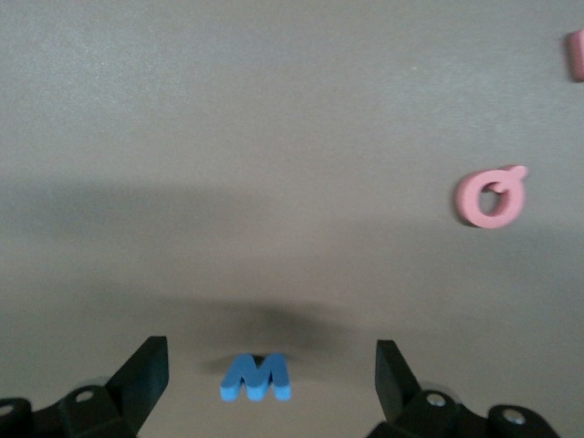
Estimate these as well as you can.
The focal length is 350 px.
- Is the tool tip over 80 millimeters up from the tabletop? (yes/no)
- no
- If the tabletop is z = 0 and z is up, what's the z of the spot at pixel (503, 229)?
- 0 millimeters
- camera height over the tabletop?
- 197 millimeters
